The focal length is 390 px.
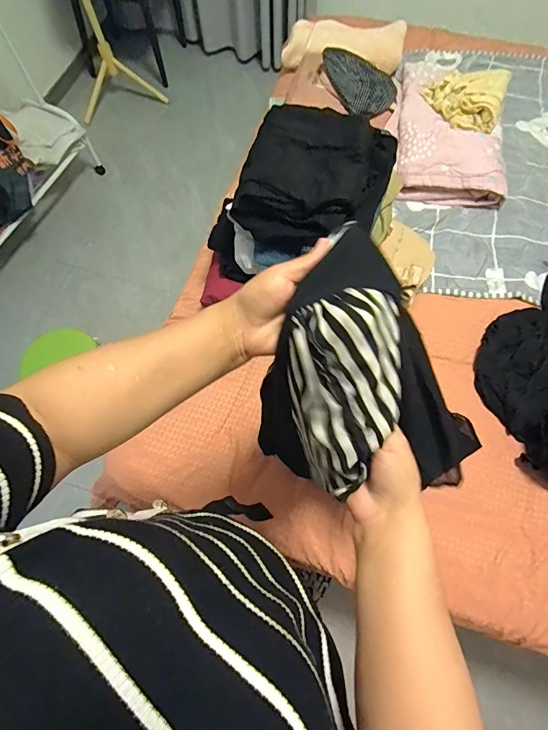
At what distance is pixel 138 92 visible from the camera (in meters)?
2.070

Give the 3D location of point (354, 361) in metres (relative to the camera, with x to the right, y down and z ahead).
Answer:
(0.066, -0.003, 0.314)

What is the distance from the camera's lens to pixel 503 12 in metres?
1.769

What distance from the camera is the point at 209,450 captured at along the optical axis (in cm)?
84.8

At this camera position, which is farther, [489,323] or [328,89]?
[328,89]

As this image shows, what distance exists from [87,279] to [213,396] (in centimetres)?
109.3

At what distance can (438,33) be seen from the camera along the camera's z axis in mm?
1432

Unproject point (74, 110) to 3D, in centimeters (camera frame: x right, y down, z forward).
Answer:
(-108.8, -139.0, 211.3)

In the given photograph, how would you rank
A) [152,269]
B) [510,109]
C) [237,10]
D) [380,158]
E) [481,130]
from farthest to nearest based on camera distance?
[237,10], [152,269], [510,109], [481,130], [380,158]

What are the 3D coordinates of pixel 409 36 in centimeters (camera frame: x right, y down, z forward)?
(48.5, -117.6, 138.6)

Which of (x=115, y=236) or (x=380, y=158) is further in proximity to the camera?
(x=115, y=236)

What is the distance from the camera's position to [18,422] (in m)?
0.286

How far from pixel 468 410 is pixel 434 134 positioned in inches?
30.29

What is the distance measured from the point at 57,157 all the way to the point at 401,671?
196.0 centimetres

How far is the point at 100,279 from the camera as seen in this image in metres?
1.648

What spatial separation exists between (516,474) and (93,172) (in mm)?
2105

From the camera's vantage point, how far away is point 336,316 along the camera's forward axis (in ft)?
1.035

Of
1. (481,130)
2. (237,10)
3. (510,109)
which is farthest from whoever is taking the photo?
(237,10)

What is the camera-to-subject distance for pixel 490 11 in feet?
5.818

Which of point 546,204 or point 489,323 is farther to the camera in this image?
point 546,204

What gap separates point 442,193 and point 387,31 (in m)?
0.657

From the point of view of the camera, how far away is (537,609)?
29.12 inches

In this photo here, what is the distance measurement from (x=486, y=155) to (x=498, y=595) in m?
1.074
